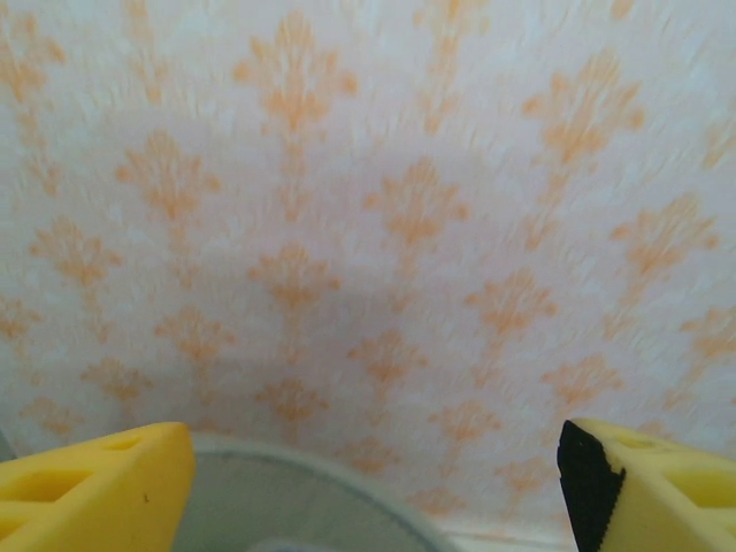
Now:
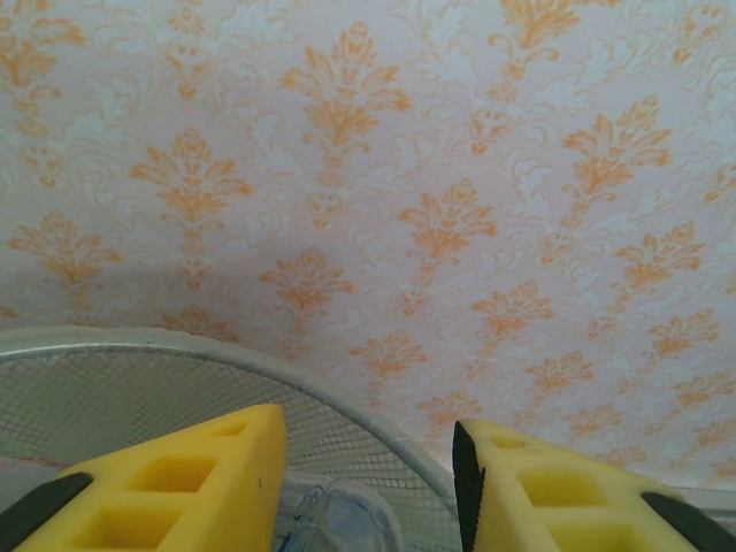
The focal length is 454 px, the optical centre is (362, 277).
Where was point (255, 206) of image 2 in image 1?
[343, 297]
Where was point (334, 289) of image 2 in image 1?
[410, 363]
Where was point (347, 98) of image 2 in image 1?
[416, 212]
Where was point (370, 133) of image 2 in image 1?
[437, 237]
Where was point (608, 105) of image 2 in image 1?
[648, 202]
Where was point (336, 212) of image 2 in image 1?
[410, 299]
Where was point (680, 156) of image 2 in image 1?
[729, 240]
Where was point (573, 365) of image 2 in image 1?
[652, 434]
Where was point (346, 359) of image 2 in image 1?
[424, 425]
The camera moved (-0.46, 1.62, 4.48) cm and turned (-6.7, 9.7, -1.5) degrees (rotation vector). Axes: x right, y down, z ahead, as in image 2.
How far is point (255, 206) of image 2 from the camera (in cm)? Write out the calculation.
In image 1: (343, 297)
Lens distortion: small
Corrected for the turn = (343, 297) rotated by (6.7, -9.7, 1.5) degrees = (265, 242)
Disparity in y = 242 - 206 = 36 px
Pixels from centre = 242 - 277 = -35 px
Depth = (focal length × move down - pixels from centre × move ahead) / disparity = (454 × 1.62 - (-35) × 4.48) / 36 = (735.48 - (-156.8)) / 36 = 892.28 / 36 = 24.8 cm
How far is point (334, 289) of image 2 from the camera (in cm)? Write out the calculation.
In image 1: (410, 363)
Lens distortion: small
Corrected for the turn = (410, 363) rotated by (6.7, -9.7, 1.5) degrees = (331, 309)
Disparity in y = 309 - 289 = 20 px
Pixels from centre = 309 - 277 = 32 px
Depth = (focal length × move down - pixels from centre × move ahead) / disparity = (454 × 1.62 - 32 × 4.48) / 20 = (735.48 - 143.36) / 20 = 592.12 / 20 = 29.6 cm
